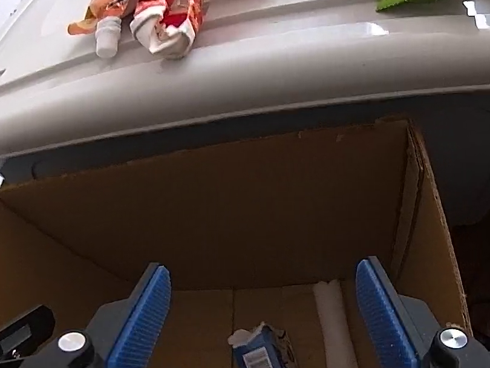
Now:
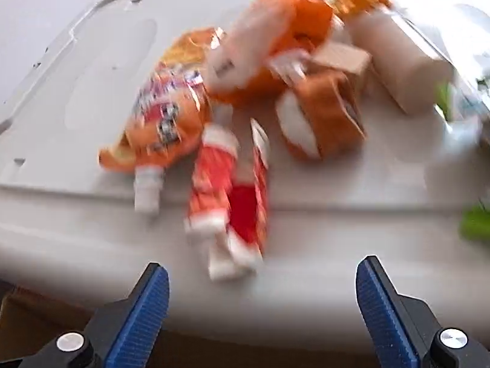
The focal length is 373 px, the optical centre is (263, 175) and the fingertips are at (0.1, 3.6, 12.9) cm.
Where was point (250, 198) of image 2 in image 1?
[186, 6]
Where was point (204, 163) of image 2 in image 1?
out of view
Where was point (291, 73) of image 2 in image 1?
out of view
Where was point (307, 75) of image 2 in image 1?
out of view
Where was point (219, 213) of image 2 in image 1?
[158, 7]
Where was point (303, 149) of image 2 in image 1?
out of view
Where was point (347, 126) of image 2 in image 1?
out of view
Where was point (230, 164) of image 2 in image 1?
out of view
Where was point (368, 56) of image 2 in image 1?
out of view
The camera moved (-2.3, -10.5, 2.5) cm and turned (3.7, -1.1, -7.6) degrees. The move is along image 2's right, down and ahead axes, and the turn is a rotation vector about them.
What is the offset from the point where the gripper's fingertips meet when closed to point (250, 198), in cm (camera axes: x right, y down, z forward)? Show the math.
Same point in image 1: (186, 6)
Lens distortion: too large to triangulate
Estimated depth ~ 17.5 cm
Right of the camera = (x - centre x) * depth / focal length = (250 - 263) * 17.5 / 373 = -0.6 cm
Down from the camera = (y - centre y) * depth / focal length = (198 - 175) * 17.5 / 373 = 1.1 cm
From the fingertips = (right, down, depth) - fingertips = (-0.6, 1.1, 17.5) - (0.1, 3.6, 12.9) = (-0.7, -2.5, 4.6) cm
Would closing now pinch that exact spot? no
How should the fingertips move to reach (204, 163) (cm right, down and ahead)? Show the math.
Same point in image 1: out of view, so can't triangulate
Estimated depth ~ 18.6 cm
Right of the camera = (x - centre x) * depth / focal length = (204 - 263) * 18.6 / 373 = -2.9 cm
Down from the camera = (y - centre y) * depth / focal length = (163 - 175) * 18.6 / 373 = -0.6 cm
From the fingertips = (right, down, depth) - fingertips = (-2.9, -0.6, 18.6) - (0.1, 3.6, 12.9) = (-3.0, -4.2, 5.7) cm
Would closing now pinch that exact spot? no
